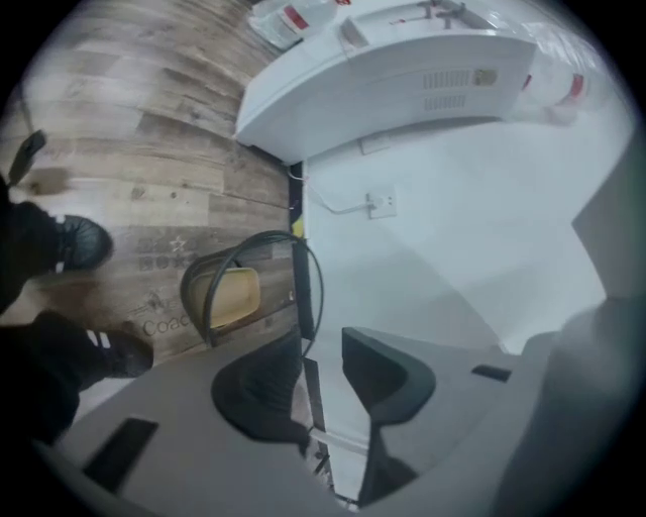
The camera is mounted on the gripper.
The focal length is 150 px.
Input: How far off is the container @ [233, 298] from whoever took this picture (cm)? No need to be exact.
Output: 37cm from the camera.
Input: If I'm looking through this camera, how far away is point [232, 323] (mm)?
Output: 391mm from the camera.
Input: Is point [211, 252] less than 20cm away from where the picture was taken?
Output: no
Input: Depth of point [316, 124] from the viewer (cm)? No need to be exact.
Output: 37cm from the camera.
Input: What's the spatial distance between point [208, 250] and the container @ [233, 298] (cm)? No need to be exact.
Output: About 14cm.
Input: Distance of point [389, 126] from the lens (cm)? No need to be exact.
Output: 38cm from the camera.
